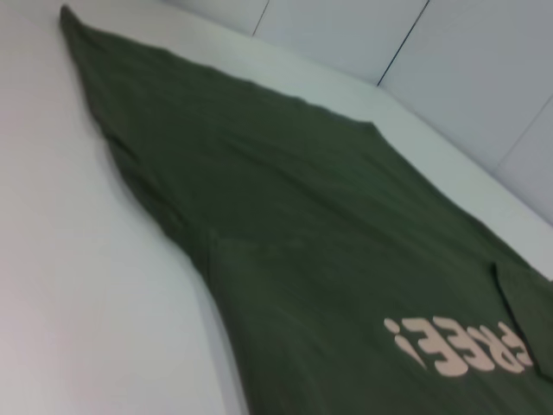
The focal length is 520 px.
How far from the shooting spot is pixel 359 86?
46.31 inches

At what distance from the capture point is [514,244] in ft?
2.389

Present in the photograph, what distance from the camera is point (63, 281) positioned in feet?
0.906

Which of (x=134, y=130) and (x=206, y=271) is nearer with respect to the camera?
(x=206, y=271)

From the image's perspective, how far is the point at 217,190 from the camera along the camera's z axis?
1.436 ft

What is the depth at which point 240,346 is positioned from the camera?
294 mm

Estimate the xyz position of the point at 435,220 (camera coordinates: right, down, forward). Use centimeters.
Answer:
(20.0, 1.1, 64.1)

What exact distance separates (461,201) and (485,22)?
512 mm

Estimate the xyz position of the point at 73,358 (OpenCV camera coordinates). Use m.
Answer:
(-0.090, 0.067, 0.241)

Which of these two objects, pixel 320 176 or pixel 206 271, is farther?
pixel 320 176

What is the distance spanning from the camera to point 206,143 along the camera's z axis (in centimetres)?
51.1

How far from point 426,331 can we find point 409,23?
0.984 meters

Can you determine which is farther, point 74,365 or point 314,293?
point 314,293

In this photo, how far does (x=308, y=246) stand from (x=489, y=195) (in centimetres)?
57.5

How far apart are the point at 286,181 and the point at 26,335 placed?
32.2 centimetres

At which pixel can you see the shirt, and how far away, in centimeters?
[302, 225], 45.9 centimeters

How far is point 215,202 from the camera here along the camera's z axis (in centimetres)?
41.8

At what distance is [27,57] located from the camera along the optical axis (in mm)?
482
